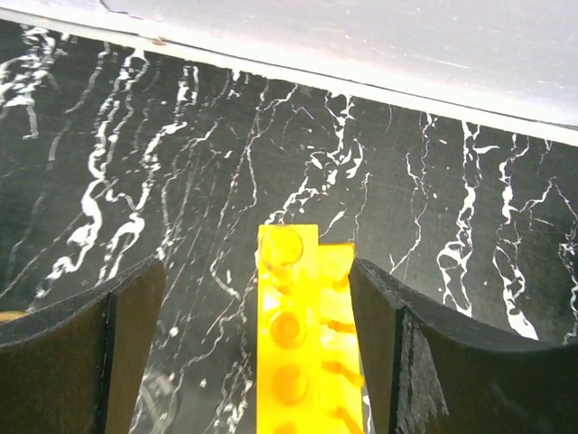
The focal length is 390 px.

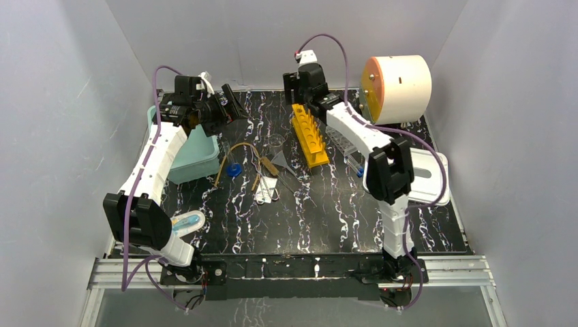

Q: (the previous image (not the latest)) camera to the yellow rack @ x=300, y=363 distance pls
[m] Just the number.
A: 0.234
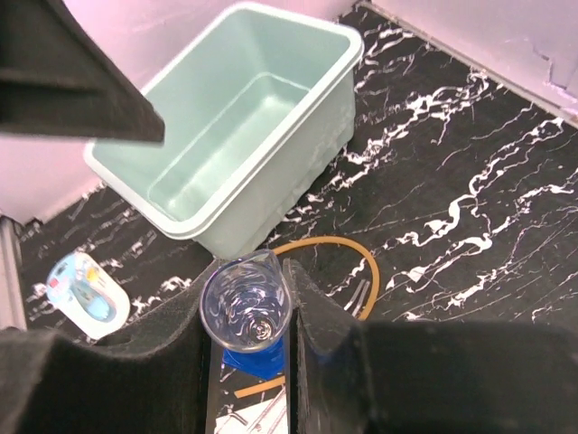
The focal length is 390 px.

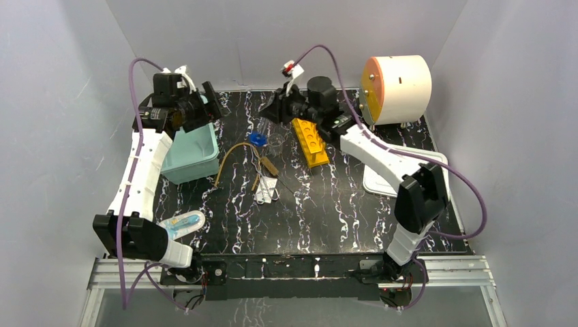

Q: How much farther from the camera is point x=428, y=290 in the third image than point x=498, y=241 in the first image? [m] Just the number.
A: 0.064
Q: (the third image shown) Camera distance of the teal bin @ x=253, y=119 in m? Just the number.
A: 0.595
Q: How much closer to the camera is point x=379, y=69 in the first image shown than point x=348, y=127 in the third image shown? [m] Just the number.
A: 0.129
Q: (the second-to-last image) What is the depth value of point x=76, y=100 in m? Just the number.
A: 0.172
